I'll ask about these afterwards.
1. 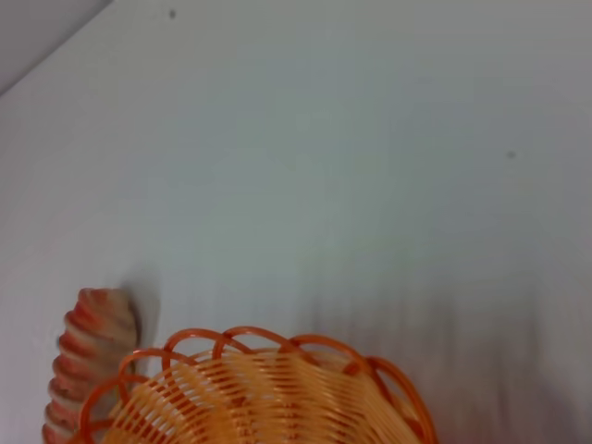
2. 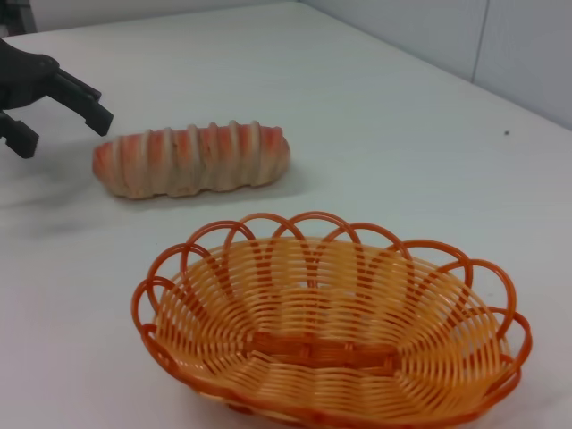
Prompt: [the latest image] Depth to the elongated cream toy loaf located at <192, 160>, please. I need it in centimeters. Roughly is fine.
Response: I'd estimate 39 centimetres.

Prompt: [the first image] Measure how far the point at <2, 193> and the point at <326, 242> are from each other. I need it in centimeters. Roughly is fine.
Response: Around 51 centimetres, point to point.

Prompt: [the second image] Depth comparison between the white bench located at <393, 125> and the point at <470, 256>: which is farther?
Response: That's the white bench located at <393, 125>.

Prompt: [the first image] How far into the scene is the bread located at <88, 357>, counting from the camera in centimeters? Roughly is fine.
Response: Around 36 centimetres.

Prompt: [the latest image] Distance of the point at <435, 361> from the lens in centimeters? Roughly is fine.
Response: Close to 25 centimetres.

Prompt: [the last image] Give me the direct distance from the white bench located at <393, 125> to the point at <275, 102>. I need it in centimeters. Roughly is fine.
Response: About 13 centimetres apart.

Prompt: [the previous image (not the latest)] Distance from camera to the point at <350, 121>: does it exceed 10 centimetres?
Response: yes

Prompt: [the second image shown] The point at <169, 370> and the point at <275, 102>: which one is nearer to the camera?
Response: The point at <169, 370>, I think.

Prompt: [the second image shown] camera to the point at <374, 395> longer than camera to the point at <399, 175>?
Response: no

